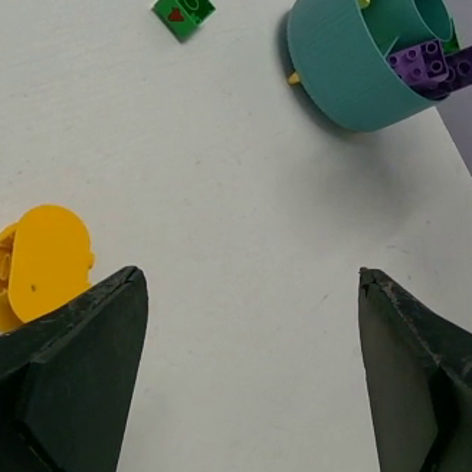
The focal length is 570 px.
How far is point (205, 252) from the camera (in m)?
0.39
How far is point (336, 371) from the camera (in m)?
0.44
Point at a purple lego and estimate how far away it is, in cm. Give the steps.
Pixel: (420, 66)
Edge pixels: (399, 75), (445, 60)
Size in pixels = √((445 − 399)² + (75 − 60)²) = 48 px
True size ≈ 3.8 cm
Distance from the camera = focal length × true size ÷ size in pixels = 570 × 3.8 ÷ 48 = 45.1 cm
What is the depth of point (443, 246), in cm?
61.2
